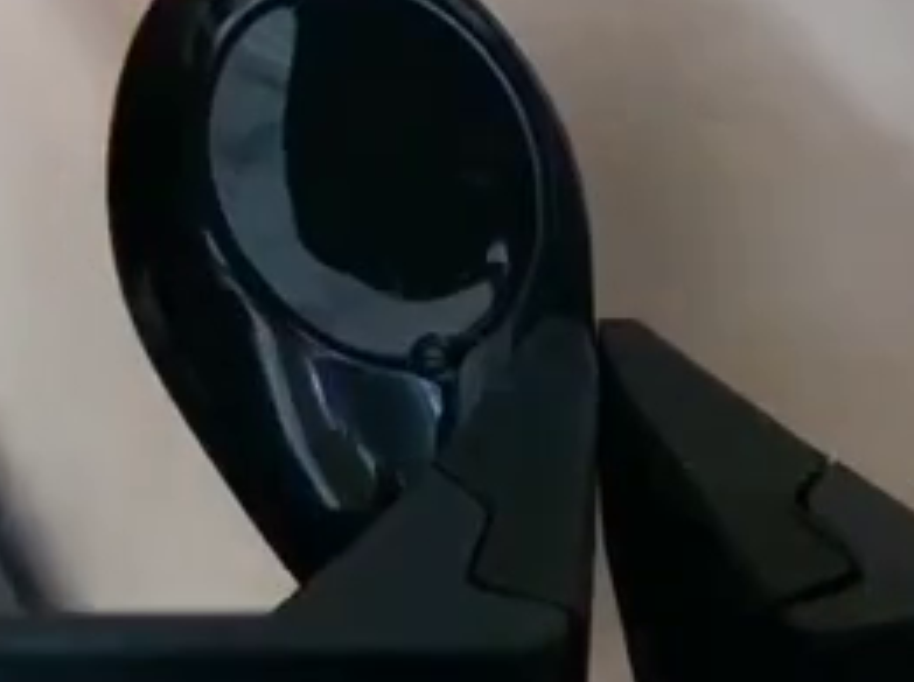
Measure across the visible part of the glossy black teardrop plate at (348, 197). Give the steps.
True span ≈ 4.6 cm
Edges: (146, 339), (531, 72)
Span in the image = √((531 − 146)² + (339 − 72)²) = 469 px
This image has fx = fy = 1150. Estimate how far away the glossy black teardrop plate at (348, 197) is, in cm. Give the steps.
Depth = focal length × true span ÷ span in the image = 1150 × 4.6 ÷ 469 = 11.3 cm
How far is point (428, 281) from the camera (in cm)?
10.7
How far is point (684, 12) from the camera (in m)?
0.12
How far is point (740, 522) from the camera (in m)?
0.07
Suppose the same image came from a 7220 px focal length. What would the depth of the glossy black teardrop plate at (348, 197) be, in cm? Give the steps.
Depth = focal length × true span ÷ span in the image = 7220 × 4.6 ÷ 469 = 70.8 cm
